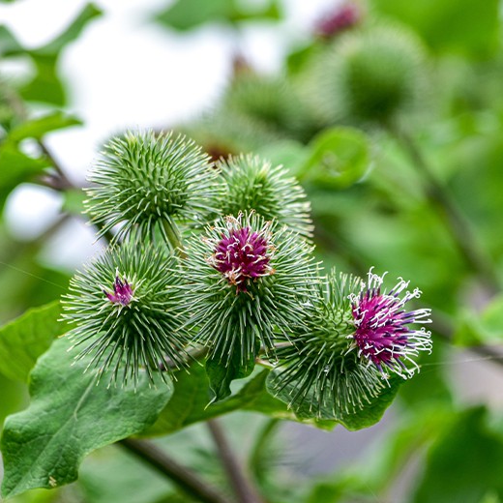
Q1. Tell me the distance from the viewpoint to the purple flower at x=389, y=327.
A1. 0.288m

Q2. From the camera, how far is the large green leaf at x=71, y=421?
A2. 0.313m

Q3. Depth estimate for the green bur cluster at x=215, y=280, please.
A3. 0.292m

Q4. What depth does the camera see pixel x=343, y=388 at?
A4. 0.296m

